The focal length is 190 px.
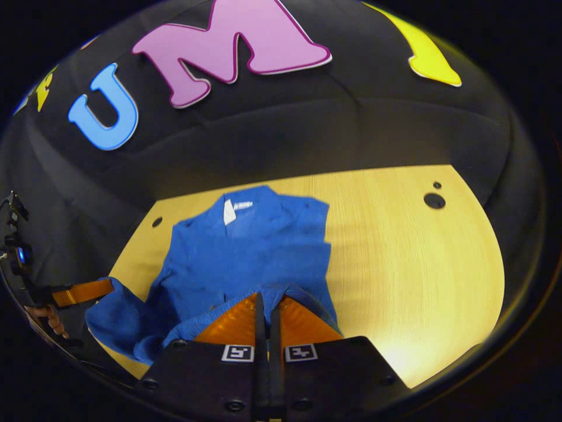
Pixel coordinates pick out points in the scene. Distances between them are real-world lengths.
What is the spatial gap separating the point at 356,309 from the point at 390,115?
0.435 metres

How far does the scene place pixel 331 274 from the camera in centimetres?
30.5

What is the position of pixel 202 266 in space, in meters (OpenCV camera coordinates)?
(-0.175, 0.143, 0.381)

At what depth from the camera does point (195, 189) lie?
1.975 feet

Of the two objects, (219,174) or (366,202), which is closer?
(366,202)

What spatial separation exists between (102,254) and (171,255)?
0.664 metres

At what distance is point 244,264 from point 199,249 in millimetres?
144

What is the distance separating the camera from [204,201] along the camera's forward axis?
589 millimetres

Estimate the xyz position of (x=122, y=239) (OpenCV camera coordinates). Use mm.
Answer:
(-835, 169, 721)

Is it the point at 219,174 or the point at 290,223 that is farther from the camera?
the point at 219,174

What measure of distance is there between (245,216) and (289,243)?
0.159 meters

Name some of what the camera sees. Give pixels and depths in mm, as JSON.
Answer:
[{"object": "yellow table", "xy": [409, 252], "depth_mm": 280}, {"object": "blue collared garment", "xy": [245, 252], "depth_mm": 384}]

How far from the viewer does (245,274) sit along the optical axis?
1.120 ft

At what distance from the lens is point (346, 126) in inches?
14.12

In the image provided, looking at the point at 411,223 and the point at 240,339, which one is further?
the point at 411,223

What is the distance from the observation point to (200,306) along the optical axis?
0.298m

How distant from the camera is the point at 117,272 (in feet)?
1.499

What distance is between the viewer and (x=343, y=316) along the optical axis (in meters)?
0.242
